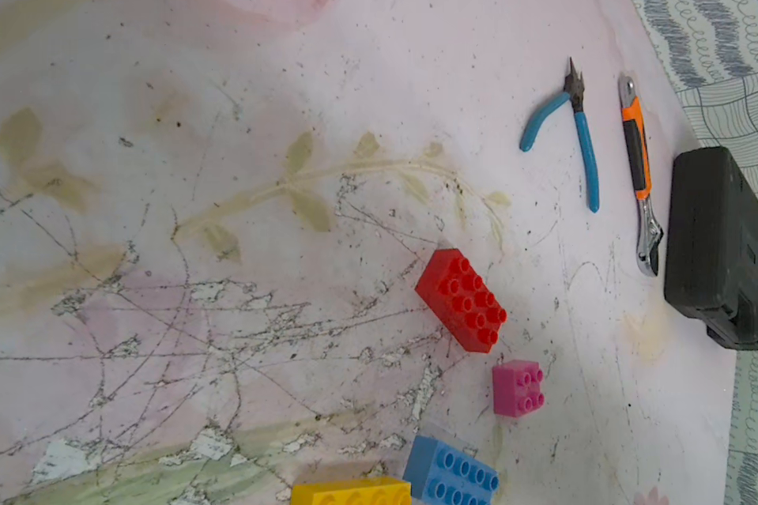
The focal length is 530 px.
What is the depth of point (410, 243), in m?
0.327
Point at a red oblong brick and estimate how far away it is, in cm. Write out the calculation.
Position in the image: (463, 297)
Opposite edges: (429, 260), (496, 341)
Size in the image = √((496 - 429)² + (341 - 260)²) = 105 px
Physical size ≈ 6.8 cm
Depth = focal length × physical size / size in the image = 530 × 6.8 / 105 = 34.3 cm
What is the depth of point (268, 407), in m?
0.253
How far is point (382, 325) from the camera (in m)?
0.308
